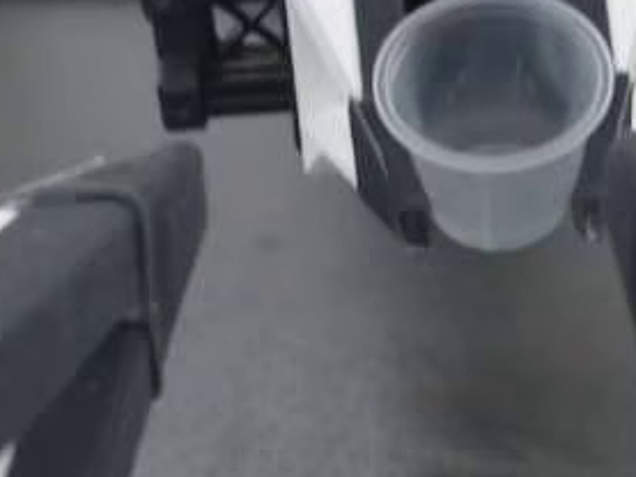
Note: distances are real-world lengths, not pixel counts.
- line length the spot at <8, 33> to the spot at <70, 3>: 1.6 inches
- depth reading for the spot at <8, 33>: 28.1 inches
- Euclidean the spot at <384, 182>–the spot at <283, 241>: 11.0 inches
